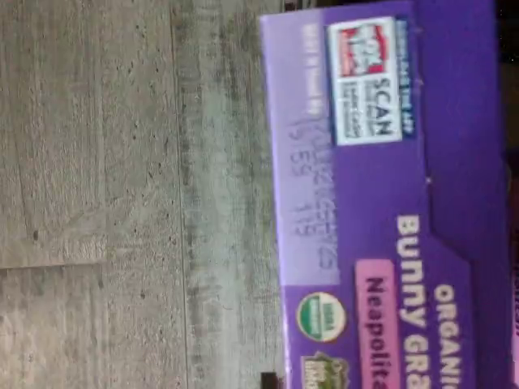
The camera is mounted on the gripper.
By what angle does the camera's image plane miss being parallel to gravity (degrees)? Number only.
85
